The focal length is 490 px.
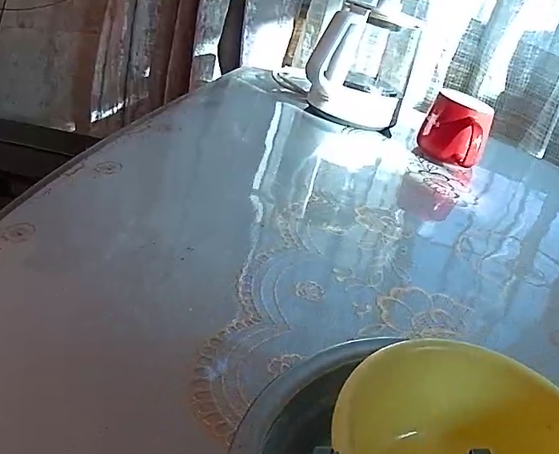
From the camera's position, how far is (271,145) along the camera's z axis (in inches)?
21.33

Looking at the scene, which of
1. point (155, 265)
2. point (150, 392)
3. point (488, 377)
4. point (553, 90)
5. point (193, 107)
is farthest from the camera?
point (553, 90)

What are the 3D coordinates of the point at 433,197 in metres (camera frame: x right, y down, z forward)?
(0.164, -0.034, 0.516)

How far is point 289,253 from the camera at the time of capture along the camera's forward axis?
14.28 inches

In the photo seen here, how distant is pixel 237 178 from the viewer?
456 millimetres

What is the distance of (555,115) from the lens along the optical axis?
946mm

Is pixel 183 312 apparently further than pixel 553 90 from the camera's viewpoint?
No

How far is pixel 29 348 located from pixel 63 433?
6.2cm

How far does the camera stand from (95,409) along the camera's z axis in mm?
218

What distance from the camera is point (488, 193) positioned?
57.4cm

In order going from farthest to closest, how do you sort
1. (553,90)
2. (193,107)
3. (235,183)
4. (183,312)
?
(553,90) > (193,107) > (235,183) > (183,312)

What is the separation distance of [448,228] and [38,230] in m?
0.363

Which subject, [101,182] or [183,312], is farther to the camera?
[101,182]

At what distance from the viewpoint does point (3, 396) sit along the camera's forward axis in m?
0.213

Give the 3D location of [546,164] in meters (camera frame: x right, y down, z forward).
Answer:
(0.469, -0.132, 0.793)

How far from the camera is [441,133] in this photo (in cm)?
60.7

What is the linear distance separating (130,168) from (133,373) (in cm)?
24.4

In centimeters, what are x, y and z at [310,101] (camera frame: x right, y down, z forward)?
(3.7, -17.5, 67.3)

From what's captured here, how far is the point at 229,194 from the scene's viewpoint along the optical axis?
0.425 metres

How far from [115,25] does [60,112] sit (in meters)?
0.401

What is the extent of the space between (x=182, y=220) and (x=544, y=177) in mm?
607

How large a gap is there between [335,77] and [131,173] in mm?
315

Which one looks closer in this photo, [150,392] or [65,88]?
[150,392]
